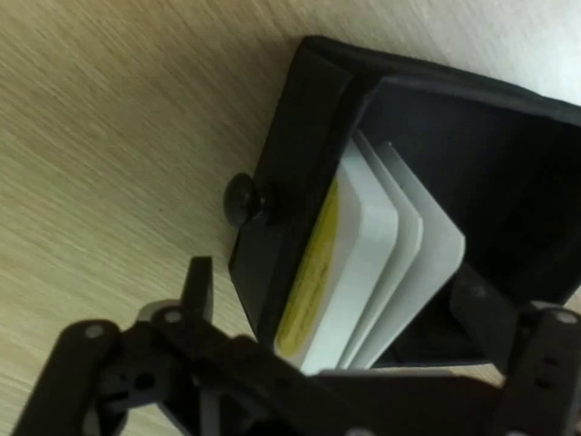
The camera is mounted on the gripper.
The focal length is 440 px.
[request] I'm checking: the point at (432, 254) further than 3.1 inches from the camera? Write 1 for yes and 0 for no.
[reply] 1
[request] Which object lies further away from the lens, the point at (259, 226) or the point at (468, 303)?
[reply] the point at (259, 226)
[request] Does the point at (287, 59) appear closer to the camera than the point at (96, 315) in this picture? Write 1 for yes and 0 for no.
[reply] 1
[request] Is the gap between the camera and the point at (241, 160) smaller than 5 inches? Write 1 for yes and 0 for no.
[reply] 0
